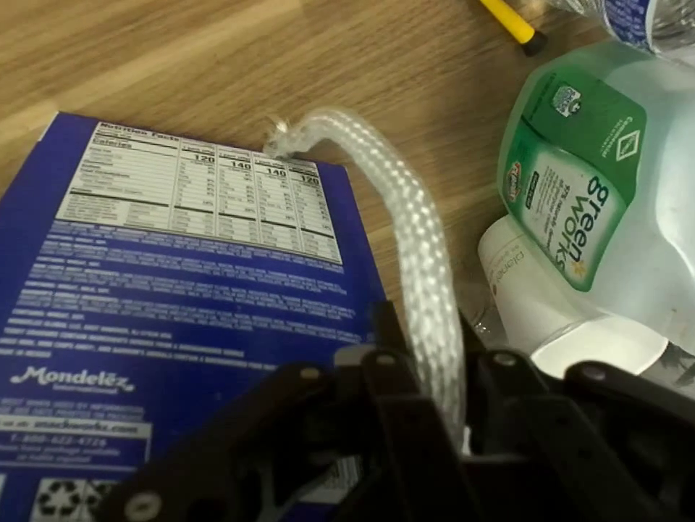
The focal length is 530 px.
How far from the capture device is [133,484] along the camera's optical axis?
0.085m

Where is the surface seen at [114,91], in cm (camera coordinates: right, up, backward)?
(-12.3, 8.9, -27.5)

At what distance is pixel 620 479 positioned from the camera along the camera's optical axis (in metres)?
0.083

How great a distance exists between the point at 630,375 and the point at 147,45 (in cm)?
25.5

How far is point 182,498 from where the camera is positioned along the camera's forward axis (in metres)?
0.082

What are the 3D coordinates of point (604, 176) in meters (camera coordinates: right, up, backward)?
(0.119, 0.039, -0.254)

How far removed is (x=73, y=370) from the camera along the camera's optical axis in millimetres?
148

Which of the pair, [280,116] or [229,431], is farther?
[280,116]

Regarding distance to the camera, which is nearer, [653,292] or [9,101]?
[653,292]

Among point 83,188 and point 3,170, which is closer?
point 83,188

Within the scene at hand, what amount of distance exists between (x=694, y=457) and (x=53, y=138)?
0.268 meters

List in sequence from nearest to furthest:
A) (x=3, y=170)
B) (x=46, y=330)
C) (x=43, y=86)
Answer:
(x=46, y=330)
(x=43, y=86)
(x=3, y=170)

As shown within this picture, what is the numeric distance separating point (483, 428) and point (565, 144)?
200 mm

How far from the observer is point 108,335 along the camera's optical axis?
0.529 ft

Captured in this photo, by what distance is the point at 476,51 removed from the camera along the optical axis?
0.305 metres

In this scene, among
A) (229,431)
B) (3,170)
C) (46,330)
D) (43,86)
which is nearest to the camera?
(229,431)

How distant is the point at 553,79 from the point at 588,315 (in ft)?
0.425

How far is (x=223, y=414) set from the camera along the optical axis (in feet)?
0.342

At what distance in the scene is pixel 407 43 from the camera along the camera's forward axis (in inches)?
11.56

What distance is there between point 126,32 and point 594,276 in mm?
260

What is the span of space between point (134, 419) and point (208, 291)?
6.0 cm

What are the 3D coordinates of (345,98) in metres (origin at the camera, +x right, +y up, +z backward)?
(-0.001, 0.093, -0.306)

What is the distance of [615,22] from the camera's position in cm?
19.6
